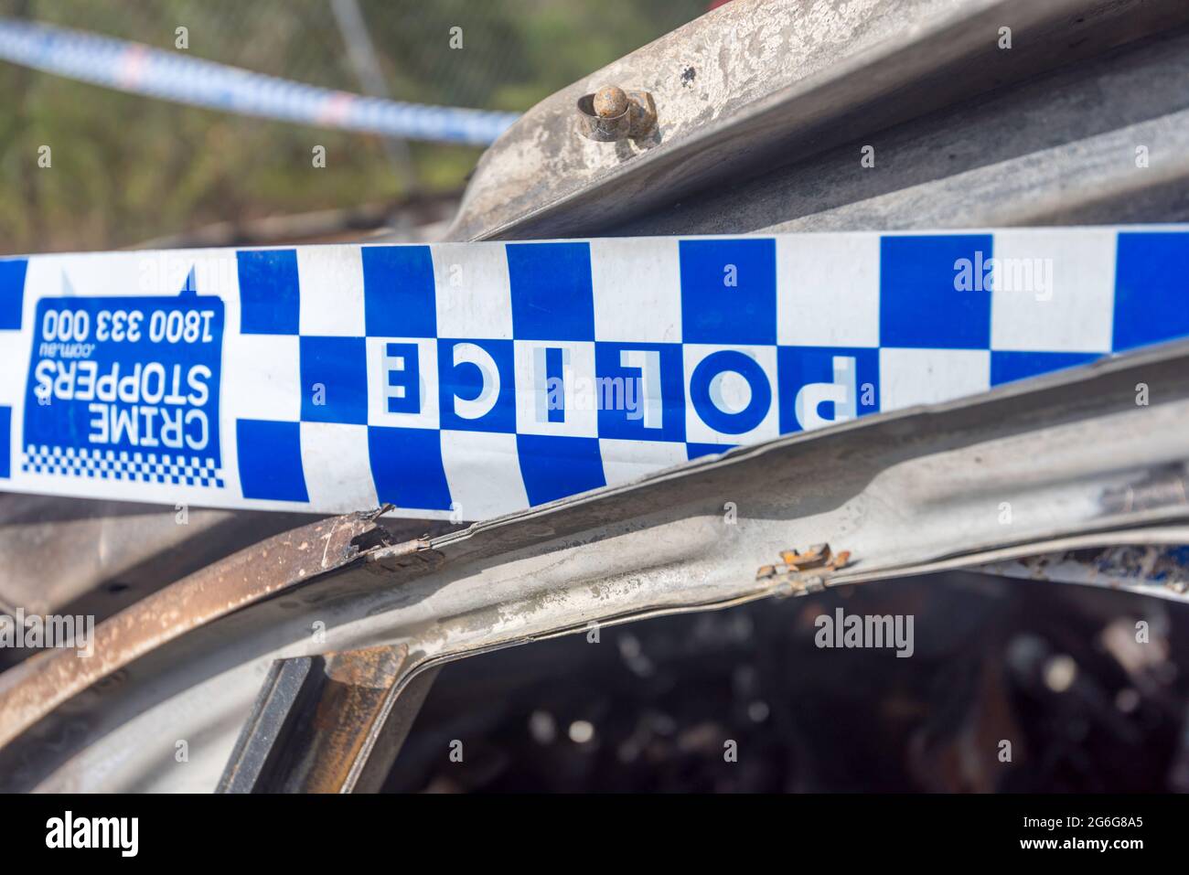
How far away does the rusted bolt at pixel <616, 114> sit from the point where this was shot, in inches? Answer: 12.8 in
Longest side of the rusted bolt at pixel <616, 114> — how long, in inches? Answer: 0.8 in
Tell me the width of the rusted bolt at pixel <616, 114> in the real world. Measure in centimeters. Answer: 1.4 cm
